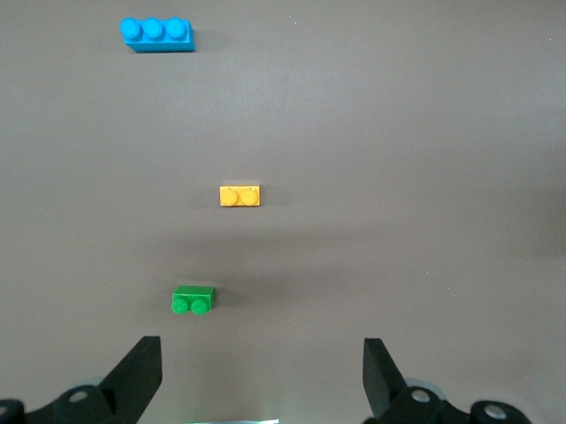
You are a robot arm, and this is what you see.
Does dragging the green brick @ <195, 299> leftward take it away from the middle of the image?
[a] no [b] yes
[b]
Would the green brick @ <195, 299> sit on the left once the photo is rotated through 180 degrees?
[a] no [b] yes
[a]
